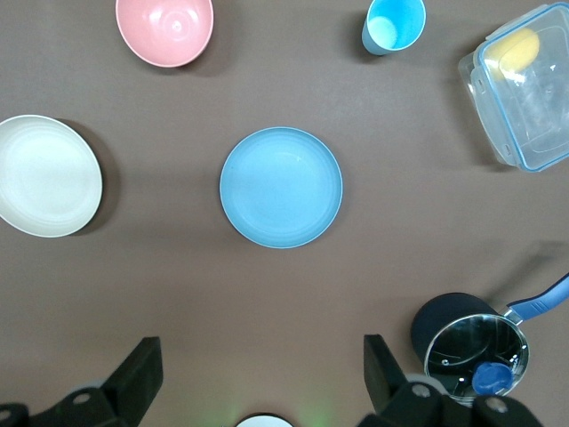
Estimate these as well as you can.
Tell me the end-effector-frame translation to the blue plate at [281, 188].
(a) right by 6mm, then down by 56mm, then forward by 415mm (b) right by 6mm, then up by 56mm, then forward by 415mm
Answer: (b) right by 6mm, then up by 56mm, then forward by 415mm
